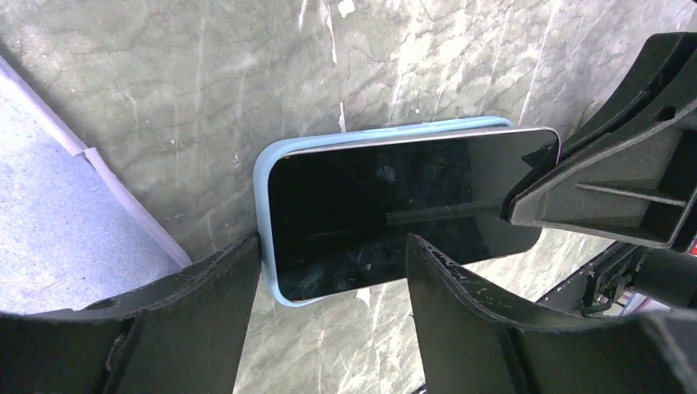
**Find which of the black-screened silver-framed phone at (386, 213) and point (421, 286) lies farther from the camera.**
the black-screened silver-framed phone at (386, 213)

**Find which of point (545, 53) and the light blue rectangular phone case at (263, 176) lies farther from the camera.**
point (545, 53)

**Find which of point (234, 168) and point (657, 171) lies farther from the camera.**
point (657, 171)

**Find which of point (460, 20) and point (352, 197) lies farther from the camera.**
point (460, 20)

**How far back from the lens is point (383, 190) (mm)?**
154 mm

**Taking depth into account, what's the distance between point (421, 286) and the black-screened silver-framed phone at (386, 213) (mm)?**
47 mm

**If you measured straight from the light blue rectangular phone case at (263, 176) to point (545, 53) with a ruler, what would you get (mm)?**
194 mm

